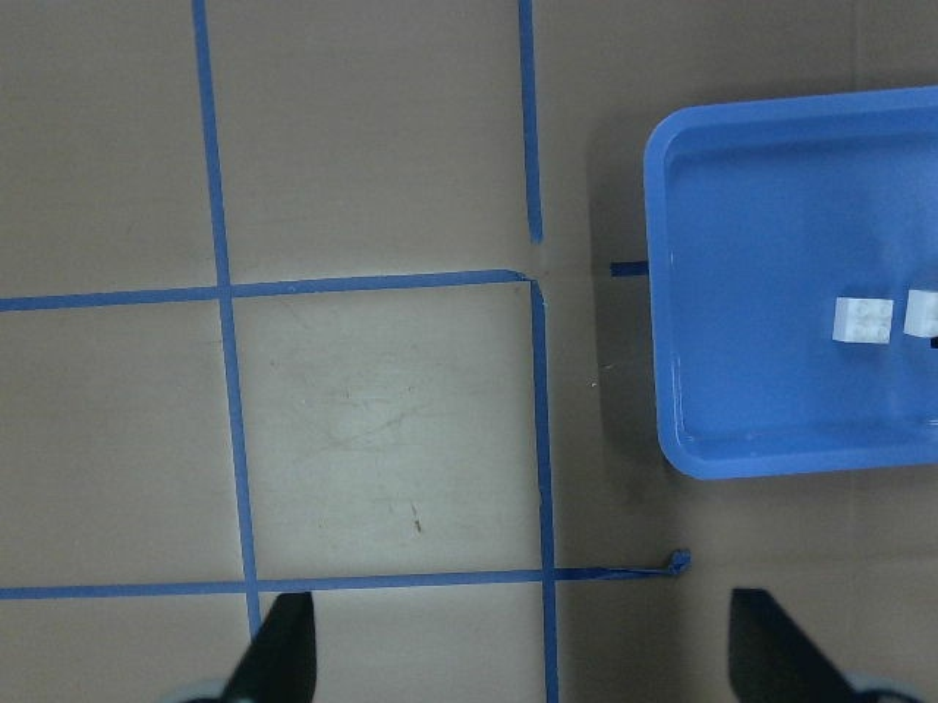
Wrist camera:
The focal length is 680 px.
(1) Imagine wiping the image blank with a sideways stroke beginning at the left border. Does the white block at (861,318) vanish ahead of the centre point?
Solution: no
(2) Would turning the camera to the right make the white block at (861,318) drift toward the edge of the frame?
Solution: no
